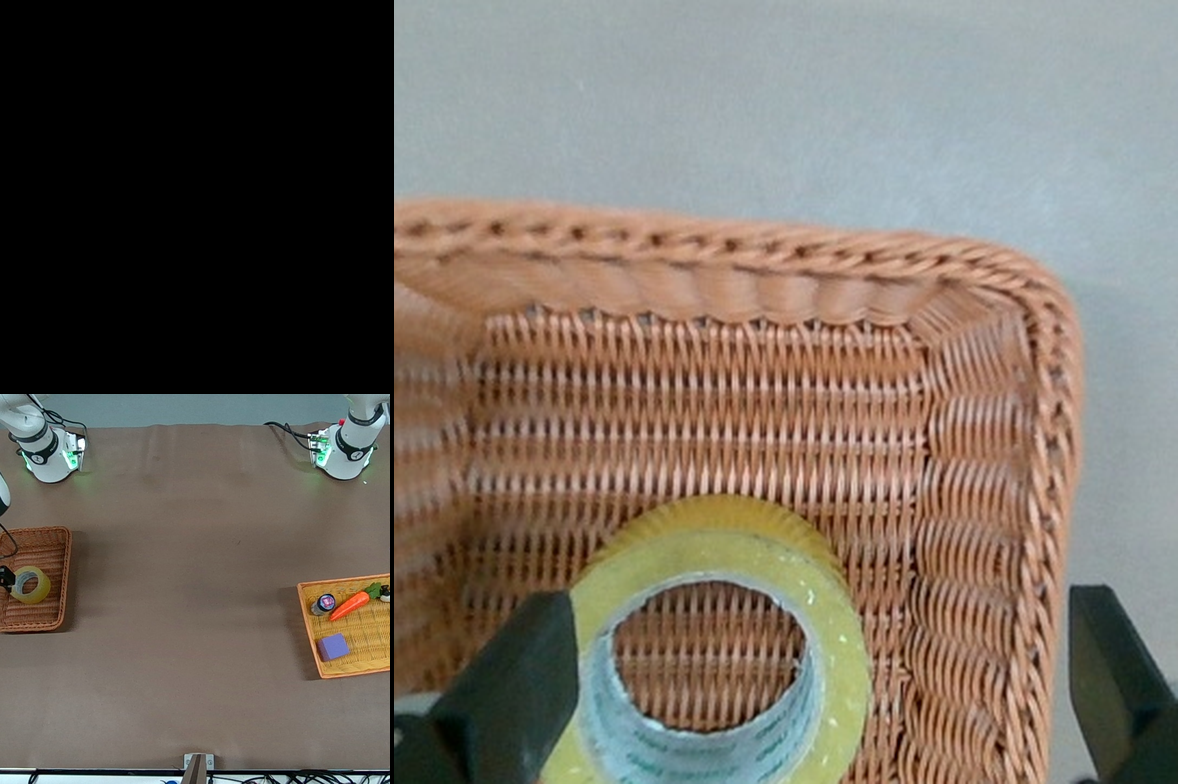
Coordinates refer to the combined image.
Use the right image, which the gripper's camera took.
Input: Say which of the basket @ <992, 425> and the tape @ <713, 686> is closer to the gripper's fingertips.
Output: The basket
